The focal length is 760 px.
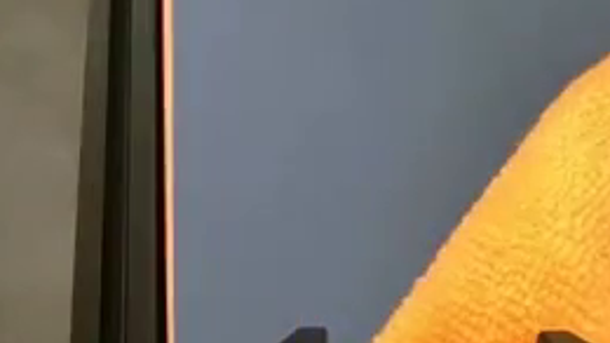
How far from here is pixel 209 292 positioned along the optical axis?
0.551 feet

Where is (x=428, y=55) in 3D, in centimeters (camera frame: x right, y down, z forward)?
(3.1, -2.9, 19.2)

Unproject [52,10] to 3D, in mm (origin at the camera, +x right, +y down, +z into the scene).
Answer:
(-423, -268, 1345)

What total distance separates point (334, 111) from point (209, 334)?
62 millimetres

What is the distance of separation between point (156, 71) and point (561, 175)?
0.395 ft

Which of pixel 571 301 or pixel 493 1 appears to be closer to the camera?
pixel 571 301

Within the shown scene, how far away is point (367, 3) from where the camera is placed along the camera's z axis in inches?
8.11

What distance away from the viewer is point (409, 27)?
0.199 m

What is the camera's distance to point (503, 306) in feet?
0.370

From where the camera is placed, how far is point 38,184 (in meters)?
1.157

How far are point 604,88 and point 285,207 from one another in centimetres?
7.5

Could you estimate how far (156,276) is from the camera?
17.5cm

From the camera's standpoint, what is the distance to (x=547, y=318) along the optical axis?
111 millimetres

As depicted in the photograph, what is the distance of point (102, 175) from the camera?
196mm

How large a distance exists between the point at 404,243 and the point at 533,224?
48 millimetres

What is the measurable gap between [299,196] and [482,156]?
0.043 m

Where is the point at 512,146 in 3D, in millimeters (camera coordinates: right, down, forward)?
(48, -5, 172)

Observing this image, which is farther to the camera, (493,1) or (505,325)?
(493,1)

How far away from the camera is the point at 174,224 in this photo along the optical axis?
0.180 m
